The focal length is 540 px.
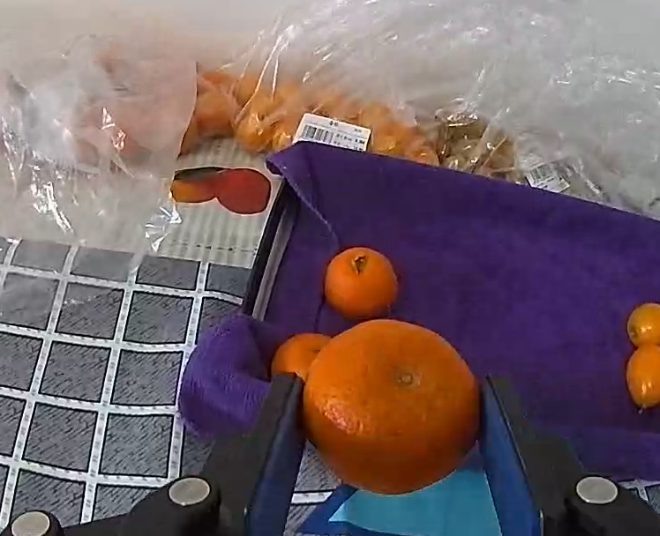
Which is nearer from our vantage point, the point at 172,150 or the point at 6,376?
the point at 6,376

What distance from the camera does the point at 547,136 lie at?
42.2cm

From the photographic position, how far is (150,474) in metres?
0.23

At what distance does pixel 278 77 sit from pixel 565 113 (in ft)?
0.81

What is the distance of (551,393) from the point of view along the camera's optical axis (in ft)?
0.97

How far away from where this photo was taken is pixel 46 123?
1.072 feet

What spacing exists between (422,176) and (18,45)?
330 millimetres

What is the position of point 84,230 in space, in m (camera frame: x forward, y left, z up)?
(0.318, 0.156, 0.022)

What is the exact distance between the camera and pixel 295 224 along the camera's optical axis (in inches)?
13.77

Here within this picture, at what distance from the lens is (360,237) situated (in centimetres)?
36.7

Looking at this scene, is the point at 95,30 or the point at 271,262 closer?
the point at 271,262

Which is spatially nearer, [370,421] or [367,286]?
[370,421]

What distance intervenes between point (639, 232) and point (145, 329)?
1.201 feet

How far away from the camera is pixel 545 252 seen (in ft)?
1.26

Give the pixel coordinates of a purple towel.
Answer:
[506, 264]

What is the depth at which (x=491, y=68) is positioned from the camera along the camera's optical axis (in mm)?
432

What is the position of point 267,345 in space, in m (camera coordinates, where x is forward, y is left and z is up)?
(0.269, 0.031, -0.038)

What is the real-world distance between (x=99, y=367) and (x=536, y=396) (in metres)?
0.24
